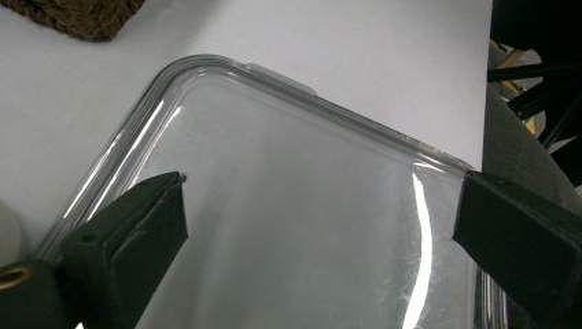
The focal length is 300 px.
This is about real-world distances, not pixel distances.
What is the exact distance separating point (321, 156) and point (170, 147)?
2.97 inches

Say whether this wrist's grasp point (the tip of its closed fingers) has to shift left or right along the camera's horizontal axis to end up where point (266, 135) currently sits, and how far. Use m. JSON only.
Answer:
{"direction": "left", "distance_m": 0.022}

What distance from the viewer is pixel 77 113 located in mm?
133

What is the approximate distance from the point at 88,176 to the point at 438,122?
0.20m

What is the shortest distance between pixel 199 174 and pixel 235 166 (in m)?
0.02

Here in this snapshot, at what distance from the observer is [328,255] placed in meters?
0.14

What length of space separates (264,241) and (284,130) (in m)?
0.06

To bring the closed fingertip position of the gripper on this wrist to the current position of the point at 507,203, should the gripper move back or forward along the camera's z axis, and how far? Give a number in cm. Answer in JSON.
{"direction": "back", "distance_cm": 4.3}

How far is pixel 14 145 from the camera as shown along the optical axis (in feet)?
0.40

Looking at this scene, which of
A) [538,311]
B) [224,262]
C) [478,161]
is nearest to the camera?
[538,311]

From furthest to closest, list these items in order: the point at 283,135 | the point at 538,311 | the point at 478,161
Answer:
1. the point at 478,161
2. the point at 283,135
3. the point at 538,311

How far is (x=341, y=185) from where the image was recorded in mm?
156

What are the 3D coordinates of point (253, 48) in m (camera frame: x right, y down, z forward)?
(-0.022, -0.068, 0.175)

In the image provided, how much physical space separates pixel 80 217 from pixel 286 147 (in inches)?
3.71

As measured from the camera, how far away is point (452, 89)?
0.21m

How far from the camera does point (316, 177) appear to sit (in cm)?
15.4

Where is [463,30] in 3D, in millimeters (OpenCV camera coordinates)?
(142, -111, 244)

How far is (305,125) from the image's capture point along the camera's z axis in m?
0.16

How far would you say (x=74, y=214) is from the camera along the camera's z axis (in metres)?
0.12

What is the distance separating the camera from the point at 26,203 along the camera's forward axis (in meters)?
0.12

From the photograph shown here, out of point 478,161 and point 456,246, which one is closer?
point 456,246

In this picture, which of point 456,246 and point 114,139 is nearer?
point 114,139

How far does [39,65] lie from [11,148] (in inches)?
1.67

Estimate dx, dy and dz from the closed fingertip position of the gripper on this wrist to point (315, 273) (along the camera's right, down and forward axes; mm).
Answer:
(1, 42, 22)

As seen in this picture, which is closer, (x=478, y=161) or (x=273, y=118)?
(x=273, y=118)

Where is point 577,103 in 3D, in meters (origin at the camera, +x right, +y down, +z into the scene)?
(0.941, -0.203, 0.974)

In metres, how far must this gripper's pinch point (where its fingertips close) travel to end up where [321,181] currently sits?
0.04
